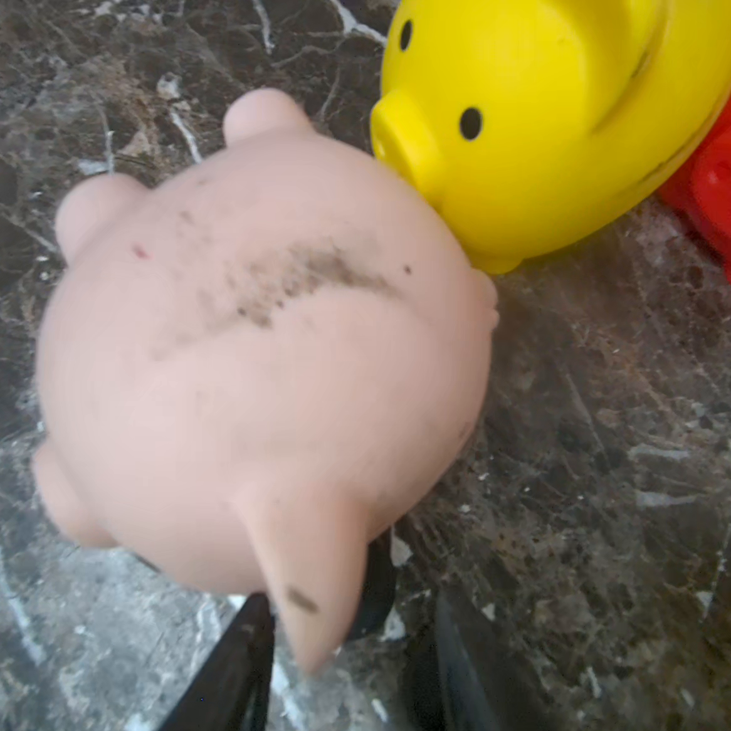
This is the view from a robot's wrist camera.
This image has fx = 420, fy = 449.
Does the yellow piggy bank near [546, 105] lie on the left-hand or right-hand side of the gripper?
right
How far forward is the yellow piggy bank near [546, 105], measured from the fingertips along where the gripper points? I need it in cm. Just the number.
6
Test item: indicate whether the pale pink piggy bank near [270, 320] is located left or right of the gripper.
left
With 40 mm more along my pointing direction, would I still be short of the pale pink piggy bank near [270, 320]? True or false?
False.
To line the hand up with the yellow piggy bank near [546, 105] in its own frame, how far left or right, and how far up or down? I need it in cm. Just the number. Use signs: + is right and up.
5, 10
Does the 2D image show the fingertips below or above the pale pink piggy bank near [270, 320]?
Below.
